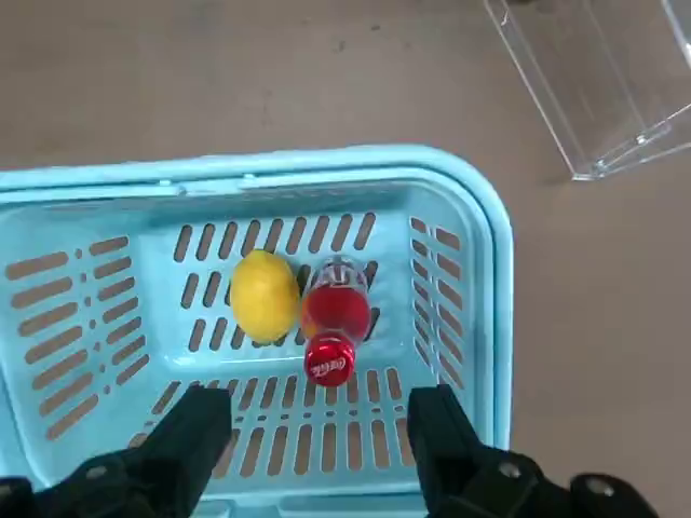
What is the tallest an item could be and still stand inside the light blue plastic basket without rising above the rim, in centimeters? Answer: About 17.8 centimeters
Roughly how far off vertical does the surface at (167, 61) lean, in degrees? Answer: About 90°
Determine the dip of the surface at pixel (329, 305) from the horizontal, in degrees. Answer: About 70°
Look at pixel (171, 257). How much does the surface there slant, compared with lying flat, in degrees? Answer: About 5°
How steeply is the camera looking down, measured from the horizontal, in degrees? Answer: About 78°
